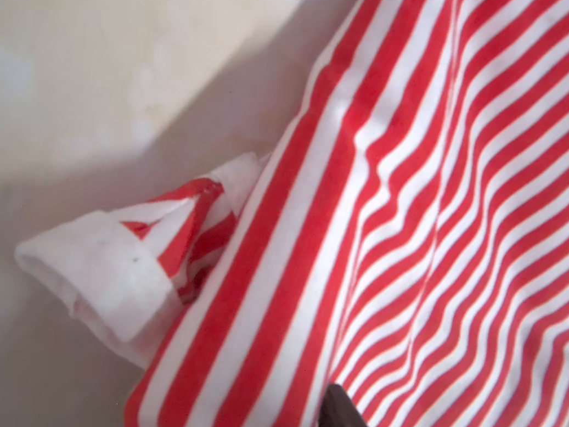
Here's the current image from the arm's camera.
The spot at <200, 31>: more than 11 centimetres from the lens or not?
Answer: no
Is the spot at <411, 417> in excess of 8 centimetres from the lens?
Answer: yes
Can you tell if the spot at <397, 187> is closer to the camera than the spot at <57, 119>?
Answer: no
